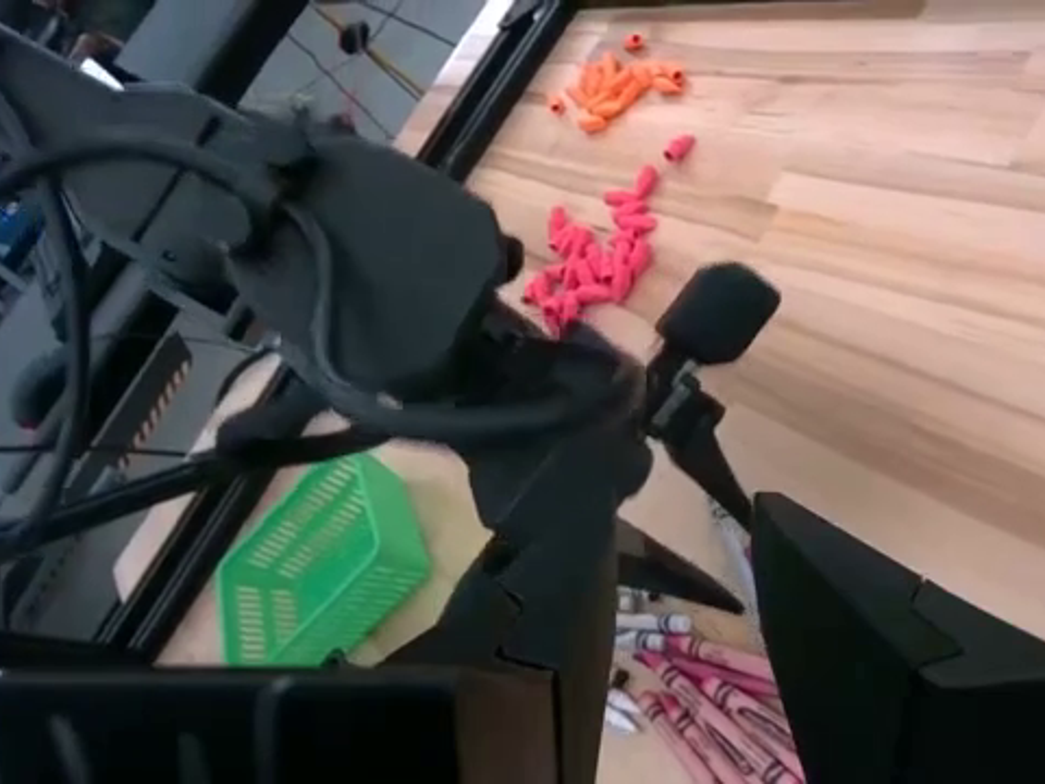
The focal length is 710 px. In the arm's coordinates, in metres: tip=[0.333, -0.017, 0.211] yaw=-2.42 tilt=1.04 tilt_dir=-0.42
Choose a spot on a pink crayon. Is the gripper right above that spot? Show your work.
Pink crayon: at (656, 715)
Going straight down, the gripper lands at: (996, 693)
Offset right in the picture ≈ -0.146 m
Offset up in the picture ≈ 0.002 m
Picture right, in the arm's axes = (cos(yaw), sin(yaw)) = (cos(-2.42), sin(-2.42)) = (-0.751, -0.661)
Picture up, in the arm's axes = (-sin(yaw), cos(yaw)) = (0.661, -0.751)
Move = offset right × picture right + offset up × picture up = -0.146 × (-0.751, -0.661) + 0.002 × (0.661, -0.751) = (0.111, 0.095) m
New position = tip + move = (0.333, -0.017) + (0.111, 0.095) = (0.444, 0.078) m
Distance to move = √(0.111² + 0.095²) = 0.146 m
Lined up (within 0.02 m)? 0.146 ≥ 0.02, so no
